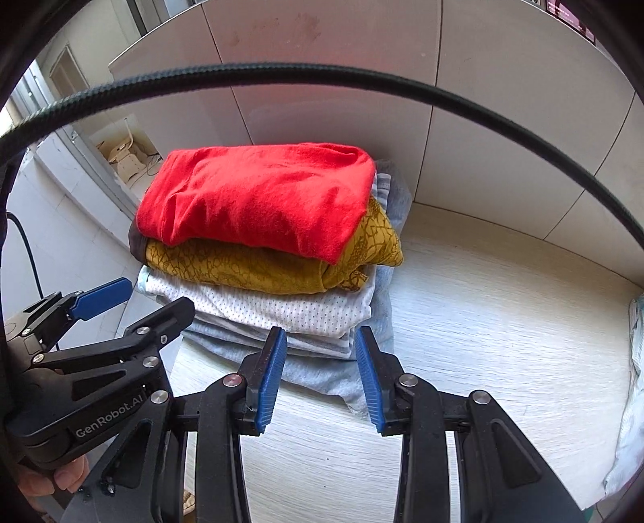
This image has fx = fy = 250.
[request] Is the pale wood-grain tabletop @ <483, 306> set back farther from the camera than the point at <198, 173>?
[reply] yep
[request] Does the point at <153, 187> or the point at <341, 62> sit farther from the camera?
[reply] the point at <153, 187>
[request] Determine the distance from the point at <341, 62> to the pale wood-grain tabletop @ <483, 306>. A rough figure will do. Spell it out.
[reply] twenty-four centimetres
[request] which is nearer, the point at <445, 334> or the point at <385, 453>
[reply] the point at <385, 453>
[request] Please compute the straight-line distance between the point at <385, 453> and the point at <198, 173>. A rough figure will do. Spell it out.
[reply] twenty-six centimetres
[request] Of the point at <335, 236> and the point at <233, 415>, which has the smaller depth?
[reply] the point at <233, 415>
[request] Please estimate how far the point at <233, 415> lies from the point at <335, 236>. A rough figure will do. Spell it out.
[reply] nine centimetres
